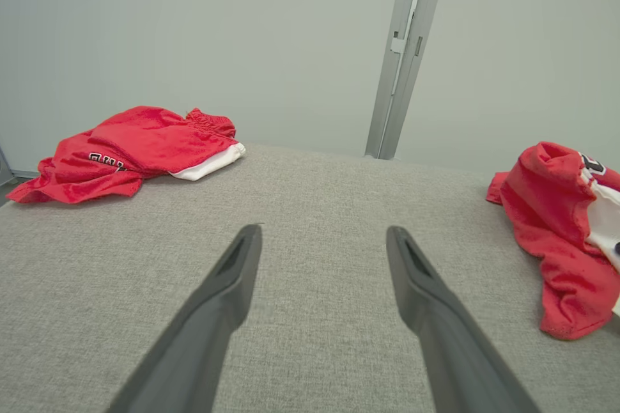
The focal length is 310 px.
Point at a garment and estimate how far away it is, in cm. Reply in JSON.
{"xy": [148, 143], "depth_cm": 32.1}
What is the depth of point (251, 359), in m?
0.18
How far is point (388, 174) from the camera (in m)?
0.39
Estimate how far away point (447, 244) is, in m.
0.27
